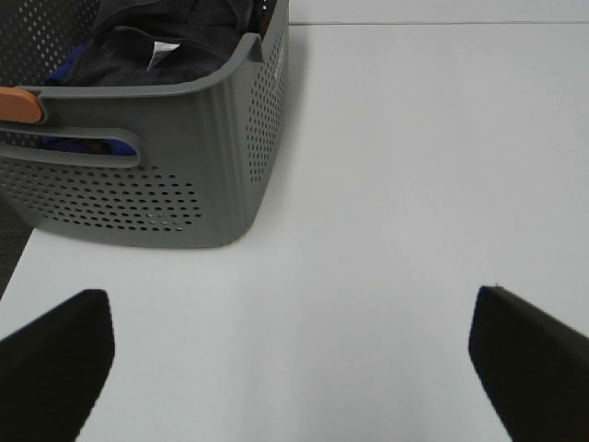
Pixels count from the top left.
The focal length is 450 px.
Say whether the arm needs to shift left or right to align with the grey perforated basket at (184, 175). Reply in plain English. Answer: Left, no doubt.
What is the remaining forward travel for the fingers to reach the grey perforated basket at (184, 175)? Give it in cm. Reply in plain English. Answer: That'd be 22.7 cm.
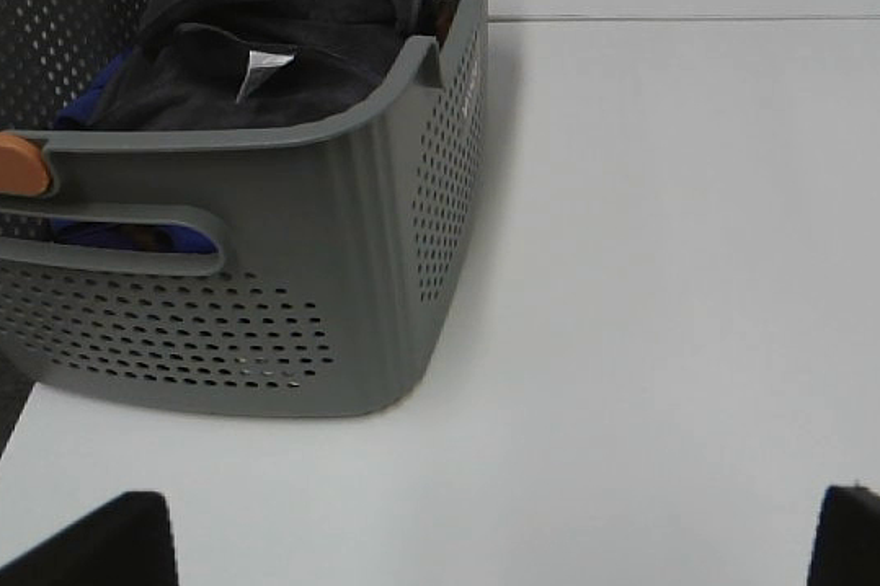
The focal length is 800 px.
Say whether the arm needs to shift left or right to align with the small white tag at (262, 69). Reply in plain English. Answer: Left, no doubt.
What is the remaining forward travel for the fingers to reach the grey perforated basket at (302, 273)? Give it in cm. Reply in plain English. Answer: That'd be 22.1 cm.
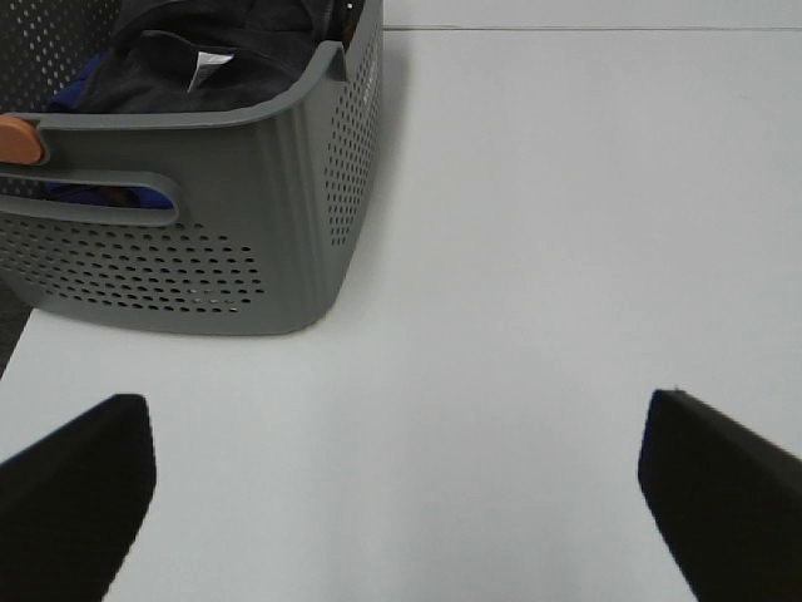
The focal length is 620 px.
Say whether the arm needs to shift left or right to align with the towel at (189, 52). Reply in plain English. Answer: Left, no doubt.
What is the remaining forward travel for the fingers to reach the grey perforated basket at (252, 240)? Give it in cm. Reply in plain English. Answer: That'd be 22.9 cm.
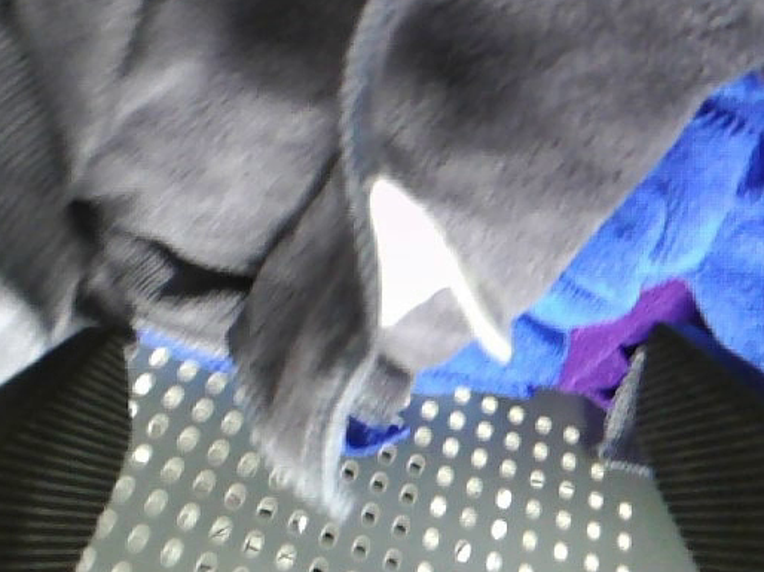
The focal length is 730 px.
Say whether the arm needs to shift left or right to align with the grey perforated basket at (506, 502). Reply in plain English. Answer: Right, no doubt.
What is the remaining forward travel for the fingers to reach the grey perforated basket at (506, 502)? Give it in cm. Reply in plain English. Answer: That'd be 9.0 cm.
